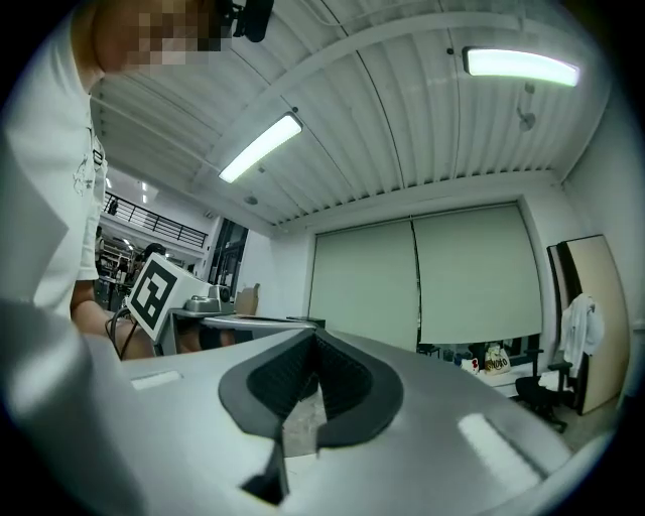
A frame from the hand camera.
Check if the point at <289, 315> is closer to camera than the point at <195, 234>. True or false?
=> true
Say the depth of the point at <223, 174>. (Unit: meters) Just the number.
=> 1.52
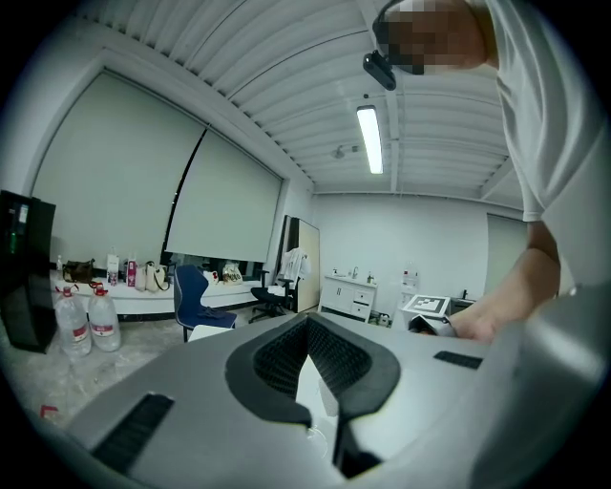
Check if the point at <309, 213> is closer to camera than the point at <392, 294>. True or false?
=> false
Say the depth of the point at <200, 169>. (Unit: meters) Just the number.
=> 1.60
